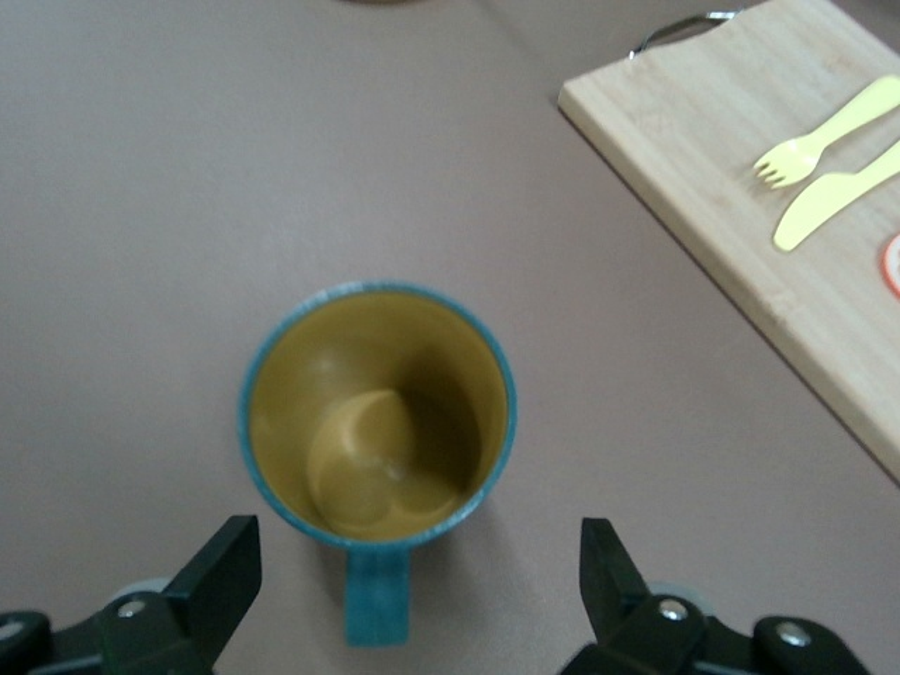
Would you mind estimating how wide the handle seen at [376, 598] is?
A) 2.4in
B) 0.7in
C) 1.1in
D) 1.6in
B)
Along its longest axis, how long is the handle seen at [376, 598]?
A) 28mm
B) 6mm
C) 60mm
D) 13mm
A)
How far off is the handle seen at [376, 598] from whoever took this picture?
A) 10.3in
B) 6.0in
B)
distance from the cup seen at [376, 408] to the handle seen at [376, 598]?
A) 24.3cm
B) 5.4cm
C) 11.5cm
C)
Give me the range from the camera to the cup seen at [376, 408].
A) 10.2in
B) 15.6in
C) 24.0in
A)
